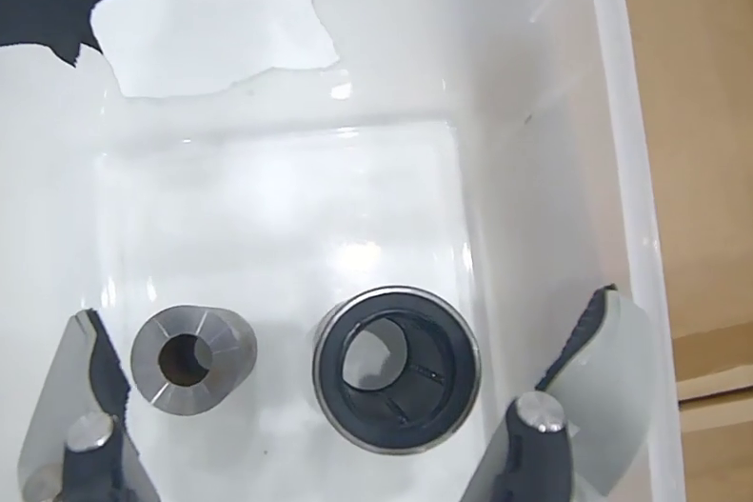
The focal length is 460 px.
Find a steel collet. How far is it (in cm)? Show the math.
Pixel: (191, 363)
Endpoints: (153, 317), (230, 394)
Size in pixels = √((230 − 153)² + (394 − 317)²) = 109 px
Actual size ≈ 3.6 cm
Depth = focal length × actual size ÷ size in pixels = 460 × 3.6 ÷ 109 = 15.2 cm
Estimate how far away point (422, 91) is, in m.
0.194
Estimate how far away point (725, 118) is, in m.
0.214
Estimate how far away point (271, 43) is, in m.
0.147
